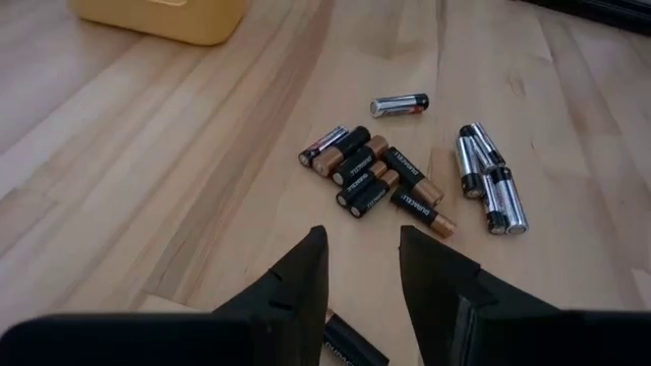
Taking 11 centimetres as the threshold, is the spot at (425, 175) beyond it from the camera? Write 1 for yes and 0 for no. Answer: 1
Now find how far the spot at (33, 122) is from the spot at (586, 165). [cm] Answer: approximately 41.0 centimetres
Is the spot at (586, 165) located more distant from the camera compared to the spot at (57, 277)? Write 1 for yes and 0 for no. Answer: 1
